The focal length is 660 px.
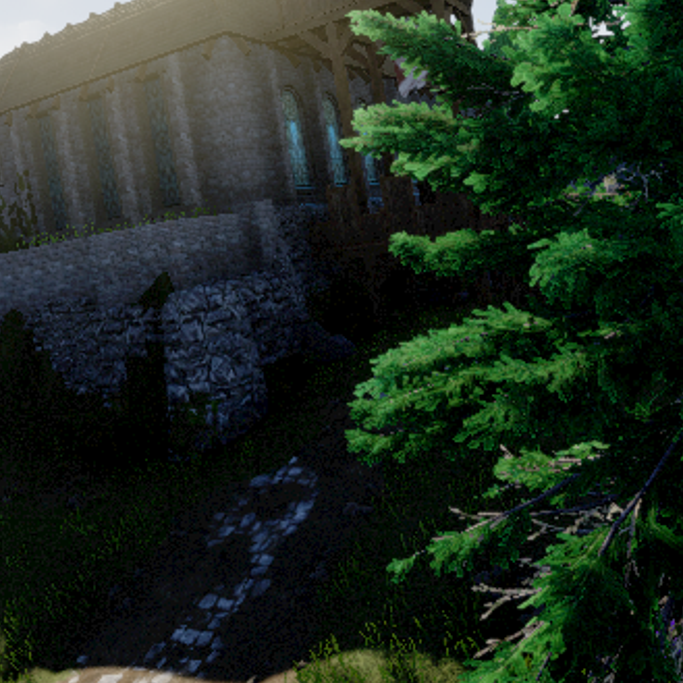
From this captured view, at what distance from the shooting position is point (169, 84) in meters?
22.4

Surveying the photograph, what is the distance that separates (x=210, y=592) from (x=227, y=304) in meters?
7.61

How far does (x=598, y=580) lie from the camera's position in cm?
361

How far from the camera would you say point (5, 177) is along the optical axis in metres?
28.0

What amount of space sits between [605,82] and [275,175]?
69.1 ft

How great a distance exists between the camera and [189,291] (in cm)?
1790

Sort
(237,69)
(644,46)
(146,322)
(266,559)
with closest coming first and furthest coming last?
(644,46) < (266,559) < (146,322) < (237,69)

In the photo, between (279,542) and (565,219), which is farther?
(279,542)

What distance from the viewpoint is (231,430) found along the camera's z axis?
1732cm

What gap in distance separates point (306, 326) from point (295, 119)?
29.8ft

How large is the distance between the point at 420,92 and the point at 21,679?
1207 inches

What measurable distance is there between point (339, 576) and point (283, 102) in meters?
18.3

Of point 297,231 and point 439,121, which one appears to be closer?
point 439,121

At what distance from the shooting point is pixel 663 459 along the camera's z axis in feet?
14.1

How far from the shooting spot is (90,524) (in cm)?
1592

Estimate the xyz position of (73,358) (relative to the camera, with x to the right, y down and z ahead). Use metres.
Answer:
(-8.08, 0.34, 20.56)

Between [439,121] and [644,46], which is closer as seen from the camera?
[644,46]

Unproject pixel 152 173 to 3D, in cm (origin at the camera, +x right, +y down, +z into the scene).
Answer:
(-693, -627, 2376)

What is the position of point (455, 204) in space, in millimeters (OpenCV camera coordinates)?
(3624, -4441, 20596)

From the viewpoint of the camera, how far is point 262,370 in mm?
18956

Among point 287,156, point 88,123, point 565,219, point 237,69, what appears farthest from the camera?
point 88,123

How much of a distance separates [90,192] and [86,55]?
17.7ft

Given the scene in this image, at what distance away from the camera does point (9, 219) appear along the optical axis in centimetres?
2838
